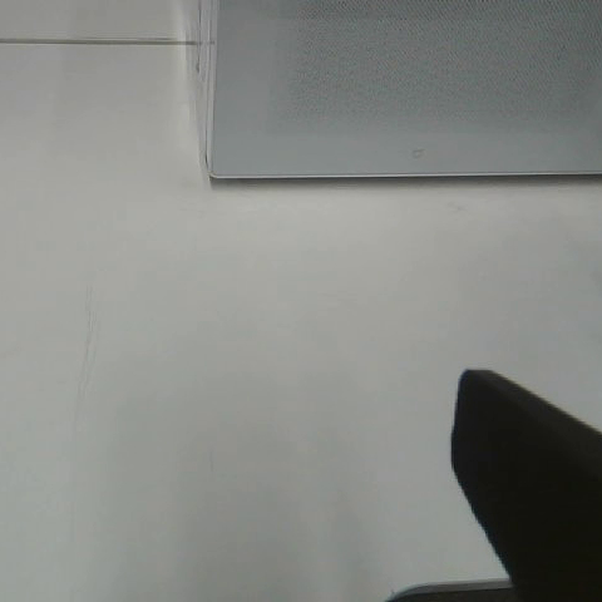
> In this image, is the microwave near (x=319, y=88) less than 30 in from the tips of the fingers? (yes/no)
yes
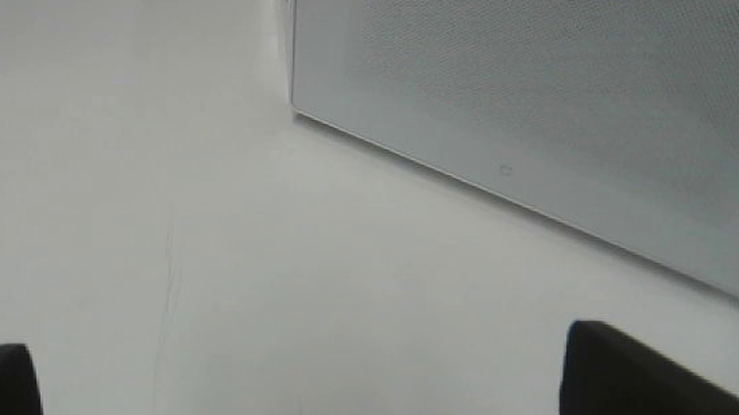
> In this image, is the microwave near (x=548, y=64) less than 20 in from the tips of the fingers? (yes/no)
yes
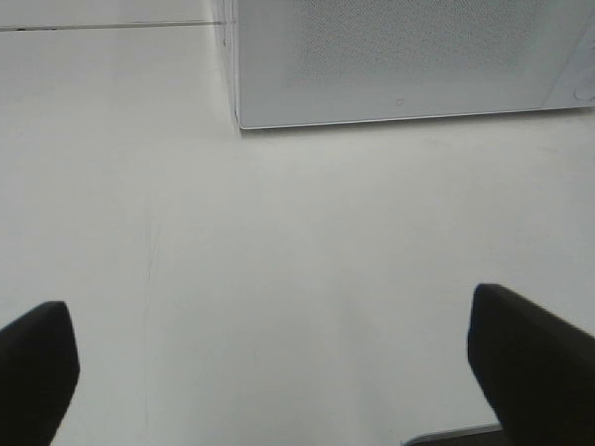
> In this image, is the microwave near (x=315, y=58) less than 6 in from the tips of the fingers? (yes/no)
no
